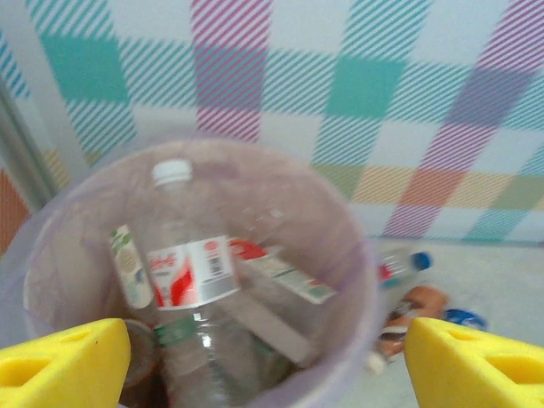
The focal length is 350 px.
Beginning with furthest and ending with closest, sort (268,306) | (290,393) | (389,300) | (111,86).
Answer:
(389,300), (111,86), (268,306), (290,393)

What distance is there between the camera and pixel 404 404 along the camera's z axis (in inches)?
19.20

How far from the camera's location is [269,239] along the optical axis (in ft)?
1.309

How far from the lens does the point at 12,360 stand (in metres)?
0.068

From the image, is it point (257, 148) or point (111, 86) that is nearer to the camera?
point (257, 148)

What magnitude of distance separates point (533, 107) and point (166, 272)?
1.757 ft

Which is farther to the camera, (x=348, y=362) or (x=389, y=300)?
(x=389, y=300)

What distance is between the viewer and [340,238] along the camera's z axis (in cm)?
30.3

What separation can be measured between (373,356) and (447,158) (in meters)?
0.325

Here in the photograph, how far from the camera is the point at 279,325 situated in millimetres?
285

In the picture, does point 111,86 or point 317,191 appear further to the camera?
point 111,86

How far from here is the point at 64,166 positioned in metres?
0.533

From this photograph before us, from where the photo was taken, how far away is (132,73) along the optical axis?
1.405 ft

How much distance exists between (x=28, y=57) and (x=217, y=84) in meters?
0.224

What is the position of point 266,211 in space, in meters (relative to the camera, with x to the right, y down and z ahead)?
(-0.006, 0.008, 0.379)

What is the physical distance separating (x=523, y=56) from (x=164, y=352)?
0.527 metres

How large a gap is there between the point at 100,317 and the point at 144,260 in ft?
0.352

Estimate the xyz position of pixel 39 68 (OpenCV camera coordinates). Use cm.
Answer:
(-28.4, -16.5, 41.7)

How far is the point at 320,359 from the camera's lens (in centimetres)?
24.8

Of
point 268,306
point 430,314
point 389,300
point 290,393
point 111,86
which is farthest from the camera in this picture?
point 389,300

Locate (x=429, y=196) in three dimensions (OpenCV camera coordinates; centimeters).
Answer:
(27.9, -1.4, 62.2)

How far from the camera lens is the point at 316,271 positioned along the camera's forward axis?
0.344 metres

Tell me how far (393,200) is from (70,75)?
0.532 m
